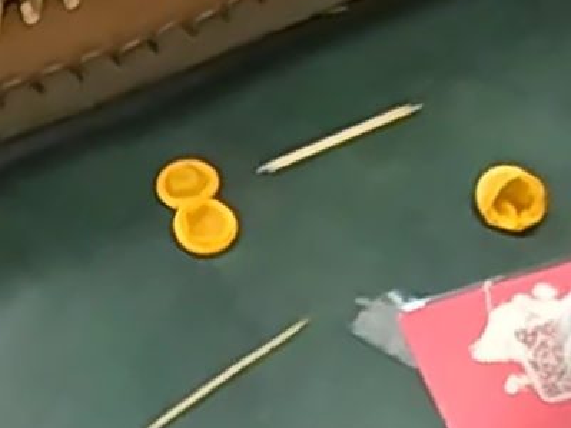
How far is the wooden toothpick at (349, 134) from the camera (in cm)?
40.9
